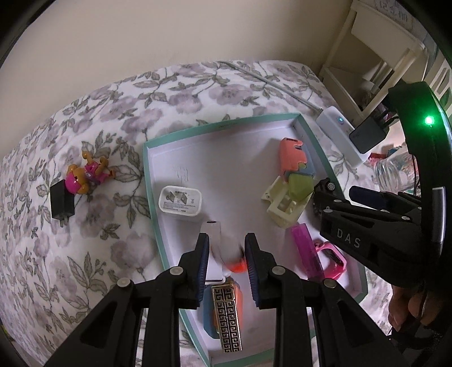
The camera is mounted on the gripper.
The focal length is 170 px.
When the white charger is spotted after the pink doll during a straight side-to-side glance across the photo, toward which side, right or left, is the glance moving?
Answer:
right
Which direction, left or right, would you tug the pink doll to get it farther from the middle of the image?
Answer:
left
